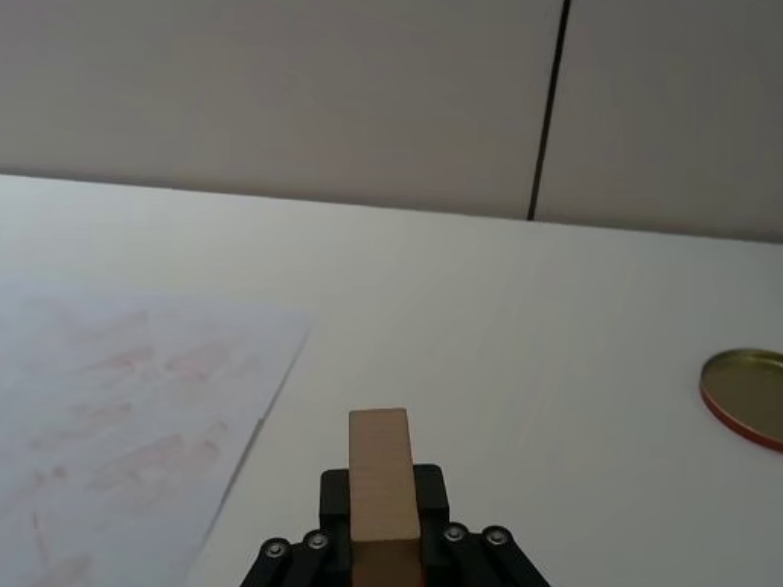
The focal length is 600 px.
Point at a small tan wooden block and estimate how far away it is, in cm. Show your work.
Pixel: (384, 491)
Opposite edges: (350, 505), (417, 502)
Size in the image = √((417 − 350)² + (505 − 502)²) = 67 px
Real size ≈ 1.8 cm
Depth = focal length × real size ÷ size in the image = 600 × 1.8 ÷ 67 = 16.1 cm
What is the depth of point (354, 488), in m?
0.163
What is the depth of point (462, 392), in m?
0.281
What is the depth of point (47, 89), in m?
0.424
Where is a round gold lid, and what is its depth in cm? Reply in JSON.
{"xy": [776, 398], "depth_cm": 27.1}
